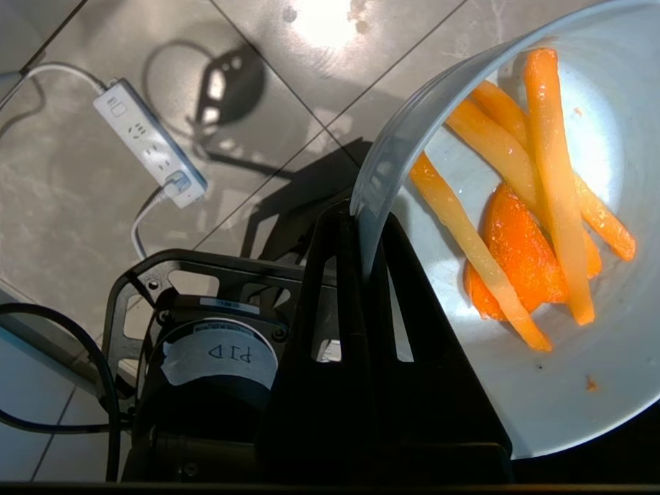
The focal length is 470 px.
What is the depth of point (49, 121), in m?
0.73
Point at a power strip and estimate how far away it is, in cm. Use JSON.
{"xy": [119, 105], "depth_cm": 70.3}
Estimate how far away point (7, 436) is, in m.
0.67
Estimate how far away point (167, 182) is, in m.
0.76
